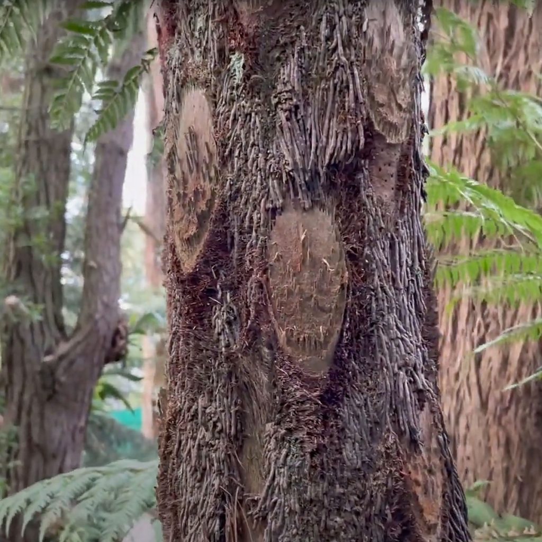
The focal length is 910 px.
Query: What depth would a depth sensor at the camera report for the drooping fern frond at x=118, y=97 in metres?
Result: 1.36 meters
